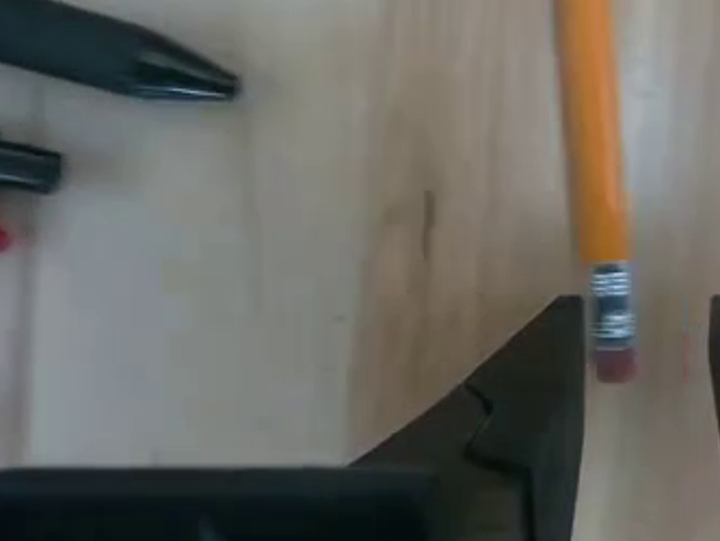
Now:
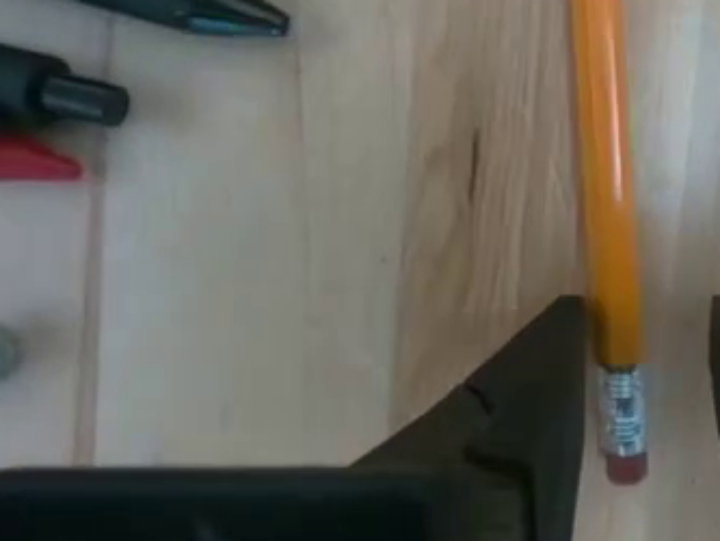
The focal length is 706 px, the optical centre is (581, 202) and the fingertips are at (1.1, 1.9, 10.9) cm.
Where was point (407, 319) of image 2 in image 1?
[364, 375]
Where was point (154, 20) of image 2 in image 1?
[94, 84]
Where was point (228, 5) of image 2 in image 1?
[174, 69]
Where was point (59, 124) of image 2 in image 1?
out of view
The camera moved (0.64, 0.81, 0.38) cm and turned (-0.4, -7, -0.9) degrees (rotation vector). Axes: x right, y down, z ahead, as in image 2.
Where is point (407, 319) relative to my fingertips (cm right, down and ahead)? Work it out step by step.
In image 1: (364, 375)
Lens distortion: small
Corrected for the turn = (364, 375) rotated by (0.4, 7, 0.9) degrees = (453, 362)
Parallax in x = 453 − 407 = 46 px
Pixels from centre = 453 − 581 = -128 px
Depth = (focal length × move right − pixels from centre × move ahead) ÷ parallax = (706 × 0.64 − (-128) × 0.38) ÷ 46 = (451.84 − (-48.64)) ÷ 46 = 500.48 ÷ 46 = 10.9 cm
Right of the camera = (x − centre x) × depth ÷ focal length = (407 − 581) × 10.9 ÷ 706 = -2.7 cm
Down from the camera = (y − centre y) × depth ÷ focal length = (319 − 202) × 10.9 ÷ 706 = 1.8 cm
From the fingertips = (right, down, depth) − fingertips = (-2.7, 1.8, 10.9) − (1.1, 1.9, 10.9) = (-3.8, -0.1, 0.0) cm
Between the fingers? maybe
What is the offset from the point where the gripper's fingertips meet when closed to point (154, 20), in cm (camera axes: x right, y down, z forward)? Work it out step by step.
In image 1: (94, 84)
Lens distortion: small
Corrected for the turn = (94, 84) rotated by (0.4, 7, 0.9) degrees = (213, 81)
Parallax in y = 81 − 20 = 61 px
Pixels from centre = 81 − 202 = -121 px
Depth = (focal length × move down − pixels from centre × move ahead) ÷ parallax = (706 × 0.81 − (-121) × 0.38) ÷ 61 = (571.86 − (-45.98)) ÷ 61 = 617.84 ÷ 61 = 10.1 cm
Right of the camera = (x − centre x) × depth ÷ focal length = (154 − 581) × 10.1 ÷ 706 = -6.1 cm
Down from the camera = (y − centre y) × depth ÷ focal length = (20 − 202) × 10.1 ÷ 706 = -2.6 cm
From the fingertips = (right, down, depth) − fingertips = (-6.1, -2.6, 10.1) − (1.1, 1.9, 10.9) = (-7.2, -4.5, -0.8) cm
Between the fingers? no
